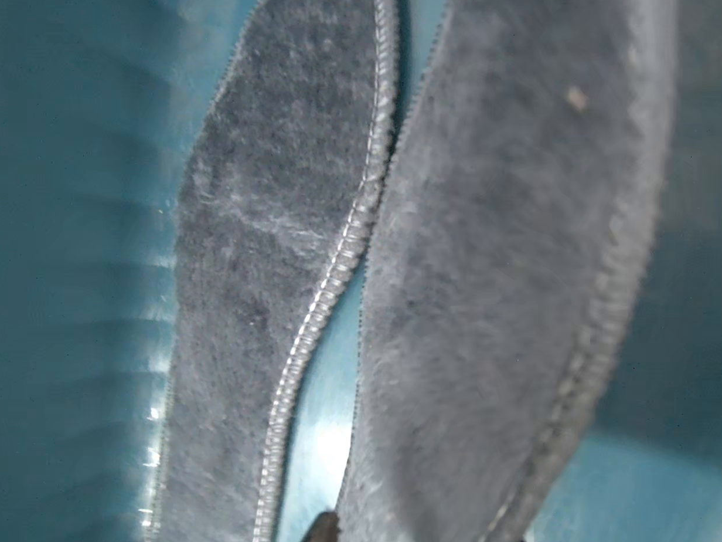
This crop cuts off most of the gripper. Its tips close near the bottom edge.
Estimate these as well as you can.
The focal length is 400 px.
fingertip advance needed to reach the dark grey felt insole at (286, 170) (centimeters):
7.1
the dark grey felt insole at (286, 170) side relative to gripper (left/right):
left
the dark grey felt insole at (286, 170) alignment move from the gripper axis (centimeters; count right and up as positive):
[-4.1, 6.6]
